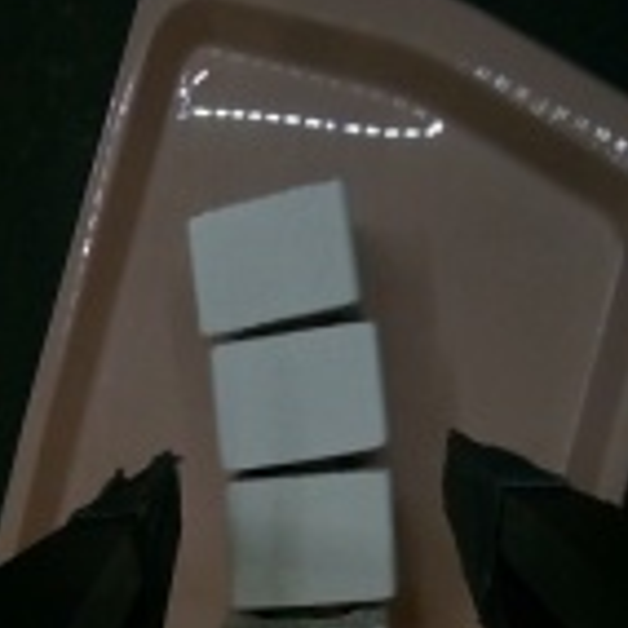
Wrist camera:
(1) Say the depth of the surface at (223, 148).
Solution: 193 millimeters.
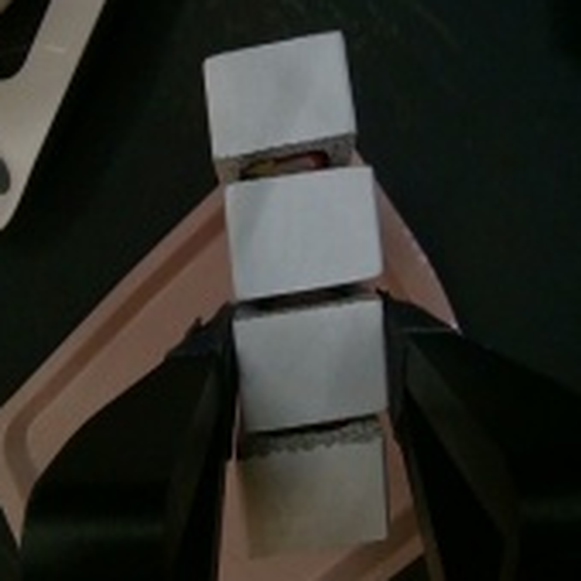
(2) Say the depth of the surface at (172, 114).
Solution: 234 millimeters.
